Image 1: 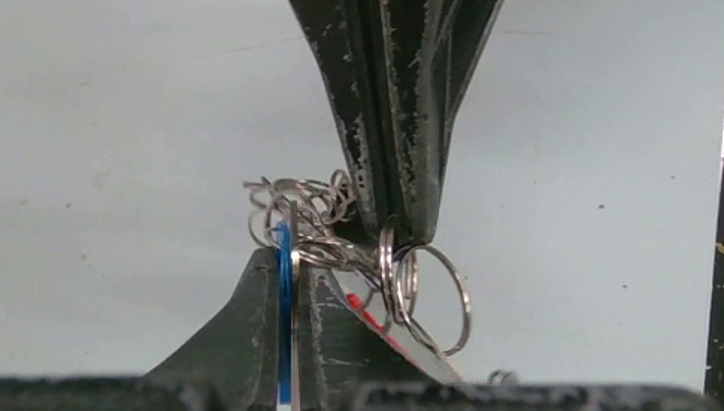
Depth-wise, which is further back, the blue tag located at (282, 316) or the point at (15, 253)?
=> the point at (15, 253)
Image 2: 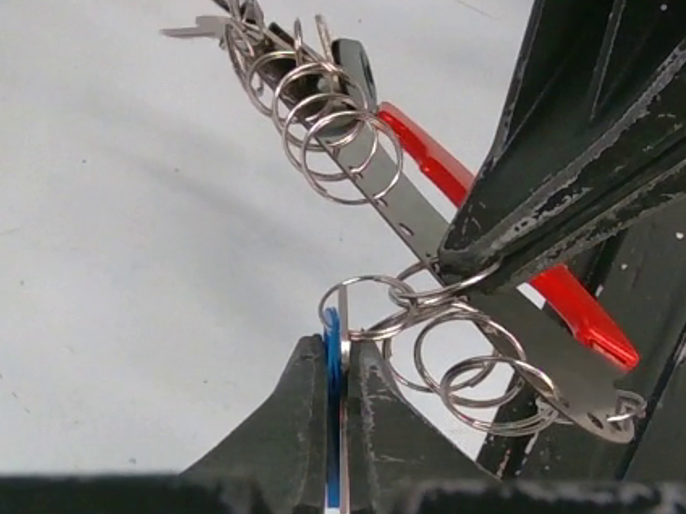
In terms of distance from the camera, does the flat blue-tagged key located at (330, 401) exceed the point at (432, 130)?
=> no
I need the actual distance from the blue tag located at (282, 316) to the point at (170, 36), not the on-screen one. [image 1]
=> 45.1 centimeters
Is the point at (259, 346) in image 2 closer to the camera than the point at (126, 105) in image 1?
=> yes
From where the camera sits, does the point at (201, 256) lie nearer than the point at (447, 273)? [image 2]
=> no
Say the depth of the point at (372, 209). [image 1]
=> 13.1 centimeters
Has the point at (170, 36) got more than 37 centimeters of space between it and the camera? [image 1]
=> yes
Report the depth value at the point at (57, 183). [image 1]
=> 51.7 centimeters
